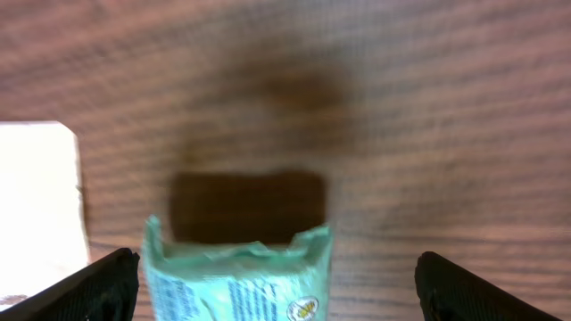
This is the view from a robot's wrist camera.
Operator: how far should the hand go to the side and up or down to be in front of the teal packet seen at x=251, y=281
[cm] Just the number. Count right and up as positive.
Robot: (-1.0, -0.3)
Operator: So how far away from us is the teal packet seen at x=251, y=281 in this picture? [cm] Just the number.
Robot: 9.2
